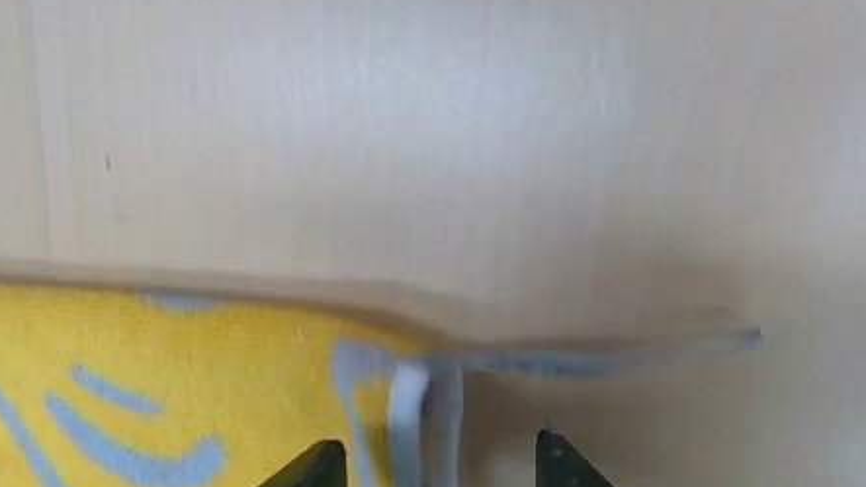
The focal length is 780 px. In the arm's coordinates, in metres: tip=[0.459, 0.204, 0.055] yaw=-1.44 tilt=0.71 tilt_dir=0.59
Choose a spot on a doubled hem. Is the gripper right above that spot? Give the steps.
Doubled hem: pixel (434, 470)
Going straight down, the gripper lands at: (463, 434)
Offset right in the picture ≈ -0.006 m
Offset up in the picture ≈ -0.008 m
Picture right, in the arm's axes = (cos(yaw), sin(yaw)) = (cos(-1.44), sin(-1.44)) = (0.130, -0.991)
Picture up, in the arm's axes = (-sin(yaw), cos(yaw)) = (0.991, 0.130)
Move = offset right * picture right + offset up * picture up = -0.006 * (0.130, -0.991) + (-0.008) * (0.991, 0.130) = (-0.009, 0.005) m
New position = tip + move = (0.459, 0.204) + (-0.009, 0.005) = (0.450, 0.209) m
Length of the move = sqrt((-0.009)^2 + 0.005^2) = 0.010 m
Lined up (within 0.02 m)? 0.010 < 0.02, so yes
